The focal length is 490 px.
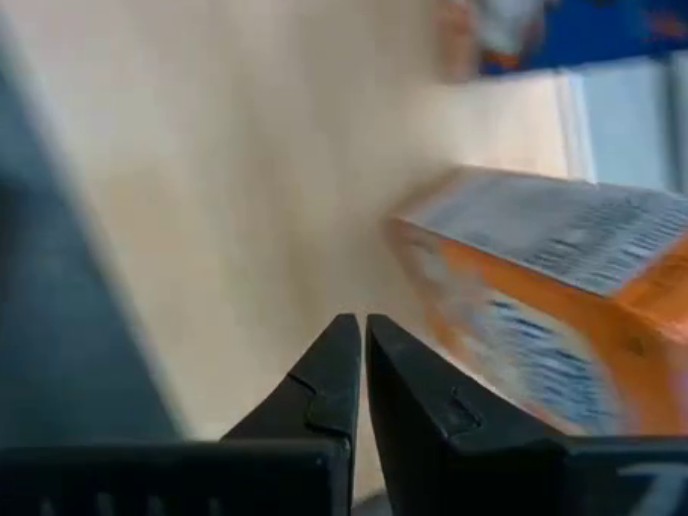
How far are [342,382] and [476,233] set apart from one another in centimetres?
9.2

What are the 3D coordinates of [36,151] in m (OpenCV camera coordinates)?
(-0.122, -0.042, 0.189)

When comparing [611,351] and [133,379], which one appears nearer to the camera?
[611,351]

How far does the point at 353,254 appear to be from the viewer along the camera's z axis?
19.8 cm

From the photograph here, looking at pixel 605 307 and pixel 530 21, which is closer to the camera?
pixel 605 307

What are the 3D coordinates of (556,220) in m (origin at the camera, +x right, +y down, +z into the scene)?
(0.058, -0.010, 0.136)

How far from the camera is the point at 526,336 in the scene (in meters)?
0.138

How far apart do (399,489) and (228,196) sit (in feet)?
0.409

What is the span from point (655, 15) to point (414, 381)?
0.096 meters

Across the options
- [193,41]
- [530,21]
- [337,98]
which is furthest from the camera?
[337,98]

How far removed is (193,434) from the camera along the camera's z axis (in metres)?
0.193

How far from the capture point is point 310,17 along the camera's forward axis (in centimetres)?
17.1

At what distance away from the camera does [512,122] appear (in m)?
0.208

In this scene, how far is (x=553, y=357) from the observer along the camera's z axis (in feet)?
0.426

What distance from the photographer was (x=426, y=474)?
0.065 meters

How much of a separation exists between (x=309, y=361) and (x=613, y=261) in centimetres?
7.5

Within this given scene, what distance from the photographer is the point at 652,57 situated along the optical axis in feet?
0.363

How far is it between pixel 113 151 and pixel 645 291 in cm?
15.5

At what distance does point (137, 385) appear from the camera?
223 millimetres

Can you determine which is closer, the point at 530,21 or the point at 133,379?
the point at 530,21

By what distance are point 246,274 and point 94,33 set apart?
0.308 feet

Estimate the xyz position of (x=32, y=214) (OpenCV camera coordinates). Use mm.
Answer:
(-127, -18, 193)

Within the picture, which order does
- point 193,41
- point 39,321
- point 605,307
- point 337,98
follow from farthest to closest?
point 39,321, point 337,98, point 193,41, point 605,307
